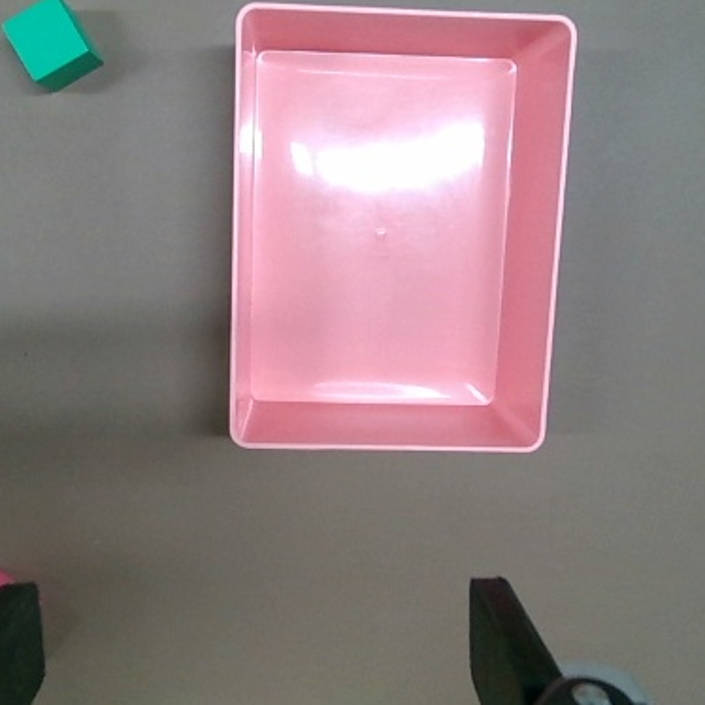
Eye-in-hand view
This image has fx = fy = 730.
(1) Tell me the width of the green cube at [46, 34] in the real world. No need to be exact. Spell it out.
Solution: five centimetres
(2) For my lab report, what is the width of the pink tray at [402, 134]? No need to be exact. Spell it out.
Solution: twenty-five centimetres
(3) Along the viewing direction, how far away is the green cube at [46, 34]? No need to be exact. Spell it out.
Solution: fifty-five centimetres
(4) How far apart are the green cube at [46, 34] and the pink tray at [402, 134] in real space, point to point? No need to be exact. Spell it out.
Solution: twenty-nine centimetres
